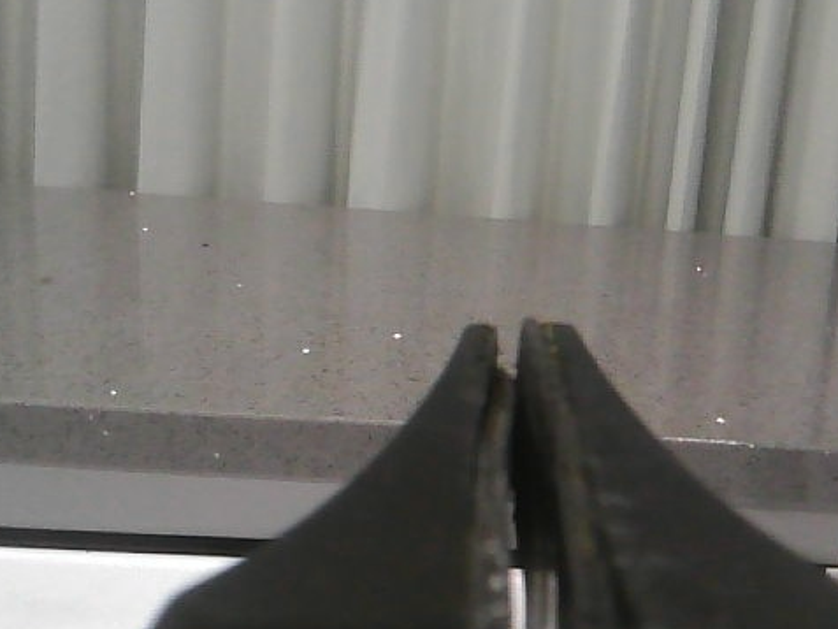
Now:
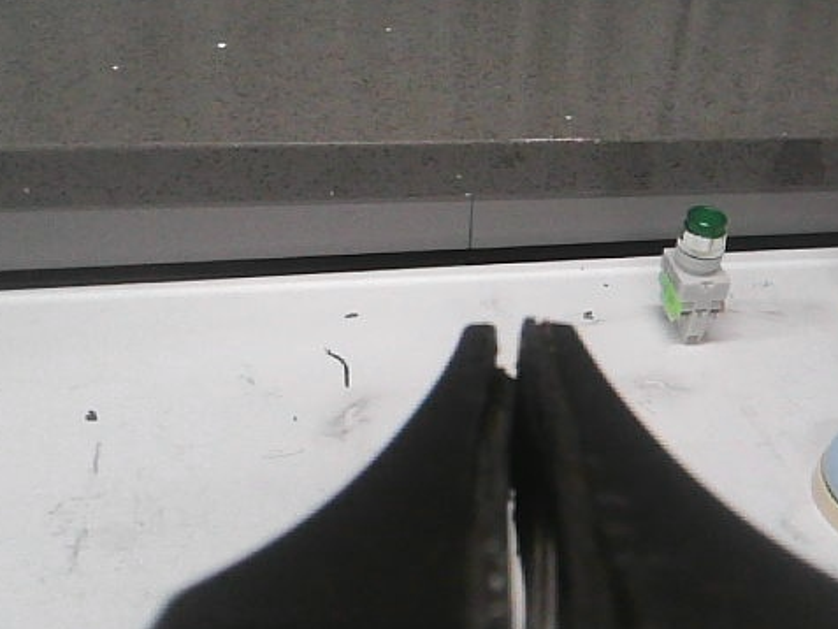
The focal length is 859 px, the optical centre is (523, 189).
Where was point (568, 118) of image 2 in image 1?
[719, 421]
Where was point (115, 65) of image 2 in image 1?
[304, 348]
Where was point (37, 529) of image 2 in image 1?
out of view
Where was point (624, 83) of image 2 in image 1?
[775, 392]
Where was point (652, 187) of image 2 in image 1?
[810, 500]
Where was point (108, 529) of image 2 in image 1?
out of view
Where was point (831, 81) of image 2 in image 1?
out of view
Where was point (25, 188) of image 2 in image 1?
[215, 452]
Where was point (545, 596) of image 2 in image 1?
on the gripper
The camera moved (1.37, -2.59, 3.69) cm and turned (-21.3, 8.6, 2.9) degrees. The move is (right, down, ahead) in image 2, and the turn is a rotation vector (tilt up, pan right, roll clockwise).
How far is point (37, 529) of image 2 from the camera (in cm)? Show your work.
Same point in image 1: out of view, so can't triangulate
Depth by eye ≈ 38.2 cm
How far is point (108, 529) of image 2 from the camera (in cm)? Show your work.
Same point in image 1: out of view, so can't triangulate
Depth by eye ≈ 38.5 cm
